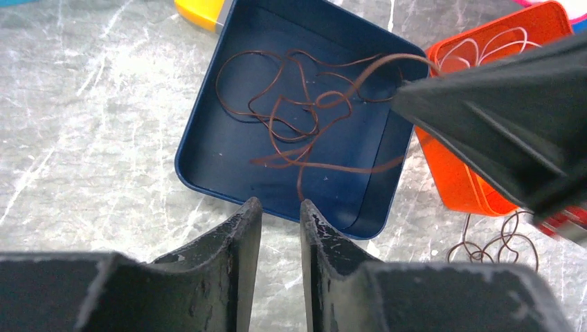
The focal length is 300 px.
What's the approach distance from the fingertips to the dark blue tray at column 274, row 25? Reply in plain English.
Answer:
Depth-wise, along the approach, the dark blue tray at column 274, row 25 lies in front of the fingers by 215mm.
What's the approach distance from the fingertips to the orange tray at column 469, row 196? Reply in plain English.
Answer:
Depth-wise, along the approach, the orange tray at column 469, row 196 lies in front of the fingers by 88mm.
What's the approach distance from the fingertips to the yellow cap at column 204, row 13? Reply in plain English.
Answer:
Depth-wise, along the approach, the yellow cap at column 204, row 13 lies in front of the fingers by 185mm.
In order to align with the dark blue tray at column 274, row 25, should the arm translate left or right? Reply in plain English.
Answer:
To line up with the dark blue tray at column 274, row 25, the gripper must shift left.
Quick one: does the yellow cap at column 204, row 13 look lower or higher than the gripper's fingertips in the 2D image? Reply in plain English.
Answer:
In the 2D image, the yellow cap at column 204, row 13 appears higher than the gripper's fingertips.
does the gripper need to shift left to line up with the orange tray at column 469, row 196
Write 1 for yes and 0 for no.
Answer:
0
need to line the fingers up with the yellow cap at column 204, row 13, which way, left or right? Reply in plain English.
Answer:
To center on the yellow cap at column 204, row 13, the arm must translate left.
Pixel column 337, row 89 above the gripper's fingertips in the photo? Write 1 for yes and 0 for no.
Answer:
1.
